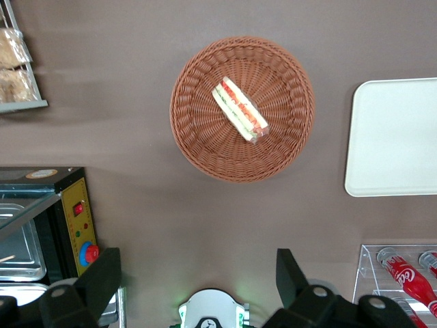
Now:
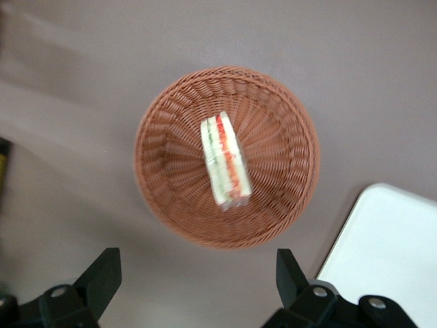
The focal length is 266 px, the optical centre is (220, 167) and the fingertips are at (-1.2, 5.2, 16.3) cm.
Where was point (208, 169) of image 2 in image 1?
[231, 120]
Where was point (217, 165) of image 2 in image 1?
[236, 115]
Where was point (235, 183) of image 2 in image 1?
[254, 122]
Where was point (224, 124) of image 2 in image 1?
[229, 85]
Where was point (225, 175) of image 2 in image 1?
[245, 119]
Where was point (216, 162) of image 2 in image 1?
[234, 114]
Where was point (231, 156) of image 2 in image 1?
[244, 105]
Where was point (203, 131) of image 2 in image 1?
[216, 97]
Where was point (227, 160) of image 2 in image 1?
[242, 109]
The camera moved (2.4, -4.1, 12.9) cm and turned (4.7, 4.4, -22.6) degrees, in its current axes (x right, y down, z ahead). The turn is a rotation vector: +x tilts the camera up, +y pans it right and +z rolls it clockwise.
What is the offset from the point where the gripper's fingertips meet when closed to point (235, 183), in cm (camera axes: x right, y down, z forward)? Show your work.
Match in image 1: (254, 122)
Lens distortion: small
With the camera's turn undone = (254, 122) rotated by (-4.7, -4.4, 22.6) degrees = (244, 156)
Parallax in y = 156 - 183 = -27 px
Pixels from centre = 156 - 167 = -11 px
Depth = (focal length * move down - pixels from centre * move ahead) / parallax = (266 * (-4.1) - (-11) * 12.9) / (-27) = (-1090.6 - (-141.9)) / (-27) = -948.7 / (-27) = 35.1 cm
Right of the camera = (x - centre x) * depth / focal length = (235 - 220) * 35.1 / 266 = 2.0 cm
Down from the camera = (y - centre y) * depth / focal length = (183 - 167) * 35.1 / 266 = 2.1 cm
From the fingertips = (right, down, depth) - fingertips = (2.0, 2.1, 35.1) - (-1.2, 5.2, 16.3) = (3.2, -3.1, 18.8) cm
Between the fingers? no
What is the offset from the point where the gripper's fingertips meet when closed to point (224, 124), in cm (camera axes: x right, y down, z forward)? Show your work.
Match in image 1: (229, 85)
Lens distortion: small
With the camera's turn undone = (229, 85) rotated by (-4.7, -4.4, 22.6) degrees = (235, 114)
Parallax in x = 235 - 224 = 11 px
Pixels from centre = 235 - 220 = 15 px
Depth = (focal length * move right - pixels from centre * move ahead) / parallax = (266 * 2.4 - 15 * 12.9) / 11 = (638.4 - 193.5) / 11 = 444.9 / 11 = 40.4 cm
Right of the camera = (x - centre x) * depth / focal length = (224 - 220) * 40.4 / 266 = 0.6 cm
Down from the camera = (y - centre y) * depth / focal length = (124 - 167) * 40.4 / 266 = -6.5 cm
From the fingertips = (right, down, depth) - fingertips = (0.6, -6.5, 40.4) - (-1.2, 5.2, 16.3) = (1.8, -11.7, 24.1) cm
Between the fingers? no
